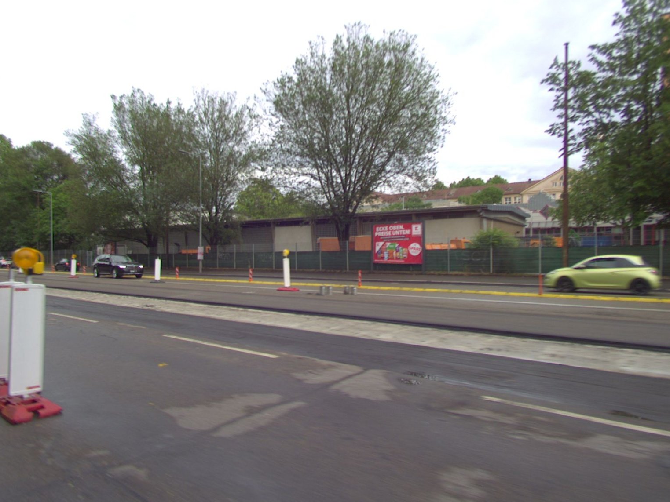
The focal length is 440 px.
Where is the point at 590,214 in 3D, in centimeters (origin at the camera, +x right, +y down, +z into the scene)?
(3188, -449, 5829)

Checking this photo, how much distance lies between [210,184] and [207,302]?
95.5 feet

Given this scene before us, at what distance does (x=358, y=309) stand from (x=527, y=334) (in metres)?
4.74

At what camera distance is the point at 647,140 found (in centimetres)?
2204

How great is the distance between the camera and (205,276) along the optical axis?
39.5 m

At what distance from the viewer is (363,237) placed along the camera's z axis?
1738 inches

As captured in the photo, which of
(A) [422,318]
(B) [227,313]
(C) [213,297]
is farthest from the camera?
(C) [213,297]

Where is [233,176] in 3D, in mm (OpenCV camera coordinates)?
(-9027, -6386, 38314)

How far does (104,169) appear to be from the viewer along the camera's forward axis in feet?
135

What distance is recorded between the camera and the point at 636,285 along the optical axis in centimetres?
1665

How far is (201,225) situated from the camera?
1483 inches

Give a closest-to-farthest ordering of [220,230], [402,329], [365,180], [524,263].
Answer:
1. [402,329]
2. [524,263]
3. [365,180]
4. [220,230]

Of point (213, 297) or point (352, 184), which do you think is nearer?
point (213, 297)

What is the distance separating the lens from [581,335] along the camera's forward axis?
26.6ft

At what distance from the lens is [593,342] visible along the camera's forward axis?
763 centimetres

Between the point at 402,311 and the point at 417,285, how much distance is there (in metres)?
14.0

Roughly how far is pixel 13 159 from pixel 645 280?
288 feet

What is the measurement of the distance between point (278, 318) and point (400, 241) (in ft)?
61.5

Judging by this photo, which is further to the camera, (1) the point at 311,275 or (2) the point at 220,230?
(2) the point at 220,230

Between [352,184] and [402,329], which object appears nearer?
[402,329]

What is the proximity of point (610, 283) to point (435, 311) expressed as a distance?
9.72m

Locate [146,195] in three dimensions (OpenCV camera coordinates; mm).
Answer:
(-18595, -5298, 41767)

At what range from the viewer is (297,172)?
3311cm
